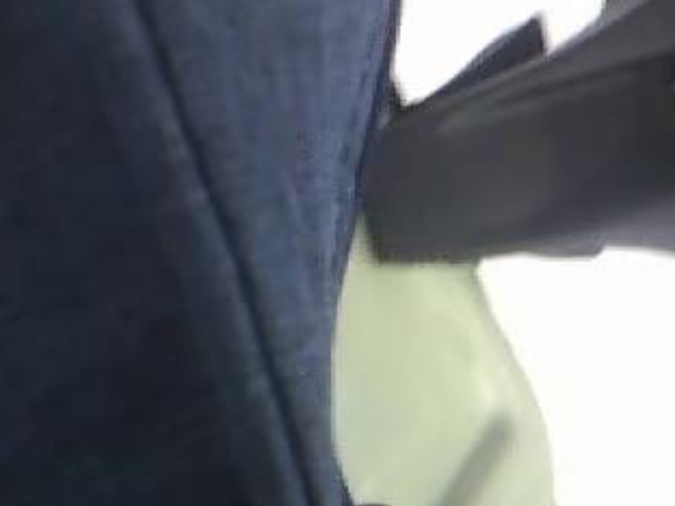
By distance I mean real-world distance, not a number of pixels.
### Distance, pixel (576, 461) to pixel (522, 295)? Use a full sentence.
The segment joining pixel (576, 461) and pixel (522, 295) has a length of 7 cm.

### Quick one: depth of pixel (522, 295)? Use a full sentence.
Relative to the camera, pixel (522, 295) sits at a depth of 46 cm.

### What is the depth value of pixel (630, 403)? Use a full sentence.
The distance between the camera and pixel (630, 403) comes out to 48 cm.

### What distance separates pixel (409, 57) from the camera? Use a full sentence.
The distance between the lens and pixel (409, 57) is 45 cm.

